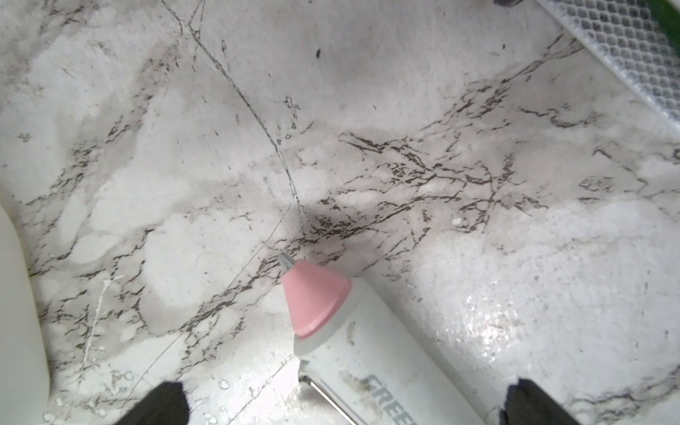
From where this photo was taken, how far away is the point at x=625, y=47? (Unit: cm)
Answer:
14.3
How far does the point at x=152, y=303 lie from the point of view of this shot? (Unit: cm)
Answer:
18.7
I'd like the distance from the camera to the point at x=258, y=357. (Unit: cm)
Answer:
18.7
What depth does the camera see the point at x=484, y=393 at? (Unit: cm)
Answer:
17.9
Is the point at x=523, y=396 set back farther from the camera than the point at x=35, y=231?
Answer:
No
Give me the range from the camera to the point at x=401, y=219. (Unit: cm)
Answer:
16.7
